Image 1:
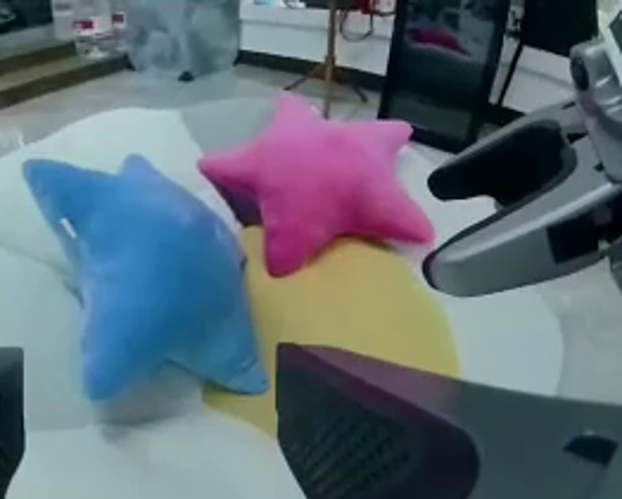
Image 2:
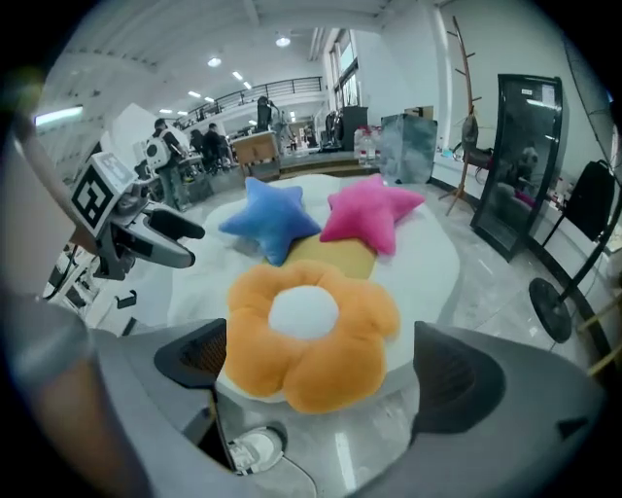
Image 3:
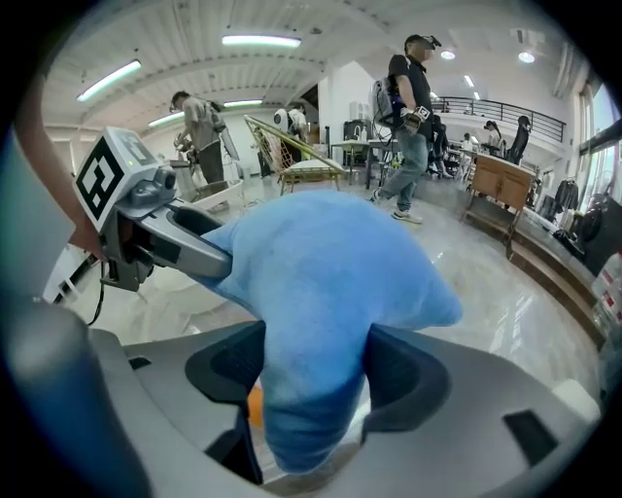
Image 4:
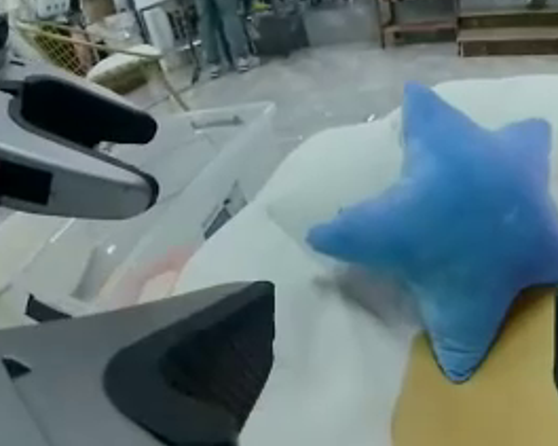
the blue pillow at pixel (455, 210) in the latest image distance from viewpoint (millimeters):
297
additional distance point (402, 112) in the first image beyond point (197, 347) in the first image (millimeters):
1101
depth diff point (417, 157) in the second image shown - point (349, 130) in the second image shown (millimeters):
-1012
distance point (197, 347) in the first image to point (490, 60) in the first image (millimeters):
1397
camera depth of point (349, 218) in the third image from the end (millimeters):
451
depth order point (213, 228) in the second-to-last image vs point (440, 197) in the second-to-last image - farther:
point (440, 197) in the second-to-last image
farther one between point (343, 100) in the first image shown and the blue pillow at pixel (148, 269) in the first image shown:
point (343, 100) in the first image shown
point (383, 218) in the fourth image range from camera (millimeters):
339
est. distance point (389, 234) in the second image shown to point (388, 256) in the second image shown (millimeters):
66
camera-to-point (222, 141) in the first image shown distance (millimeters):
713
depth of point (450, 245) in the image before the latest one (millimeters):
935
